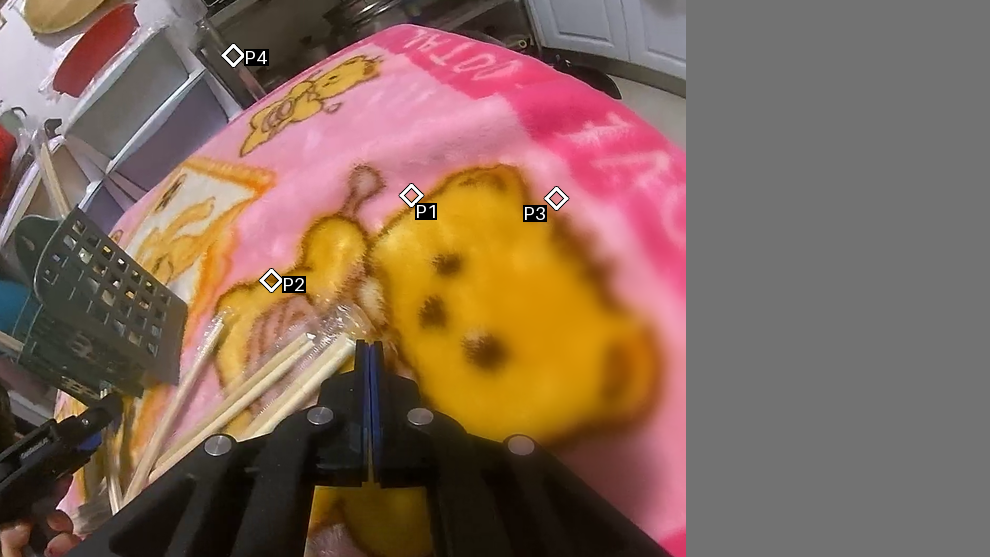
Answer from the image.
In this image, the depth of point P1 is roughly 169 mm.
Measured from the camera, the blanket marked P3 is 120 mm away.
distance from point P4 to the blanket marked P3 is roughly 704 mm
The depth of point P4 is 549 mm.
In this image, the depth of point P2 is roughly 194 mm.
